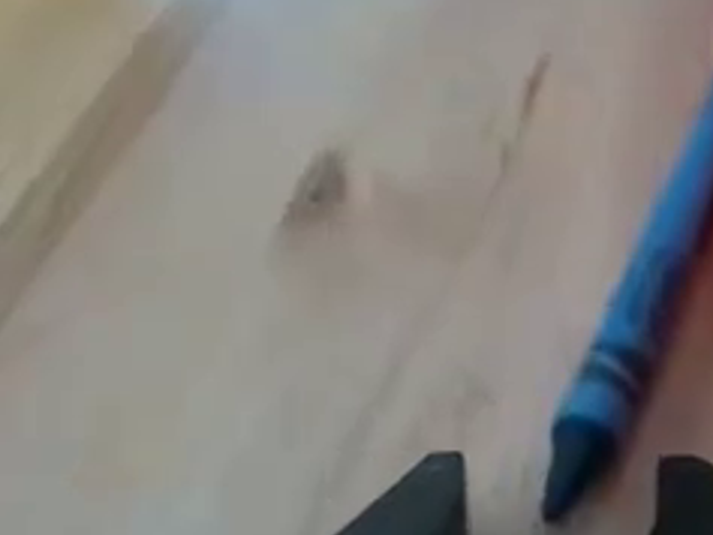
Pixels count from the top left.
Judging by eye, the blue crayon located at (x=660, y=272) is 4.8 in from the camera.
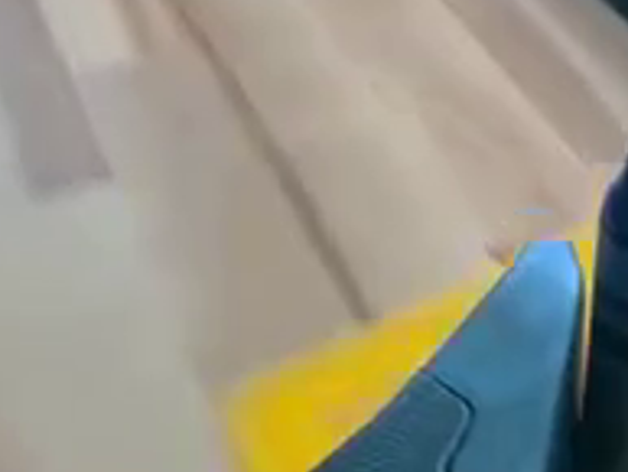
Judging by eye, the spot at (x=535, y=174) is 12.9 in from the camera.
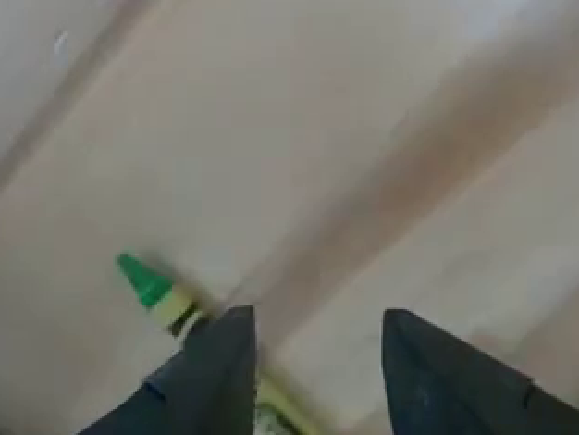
Judging by eye, the spot at (x=130, y=297) is 5.6 in from the camera.
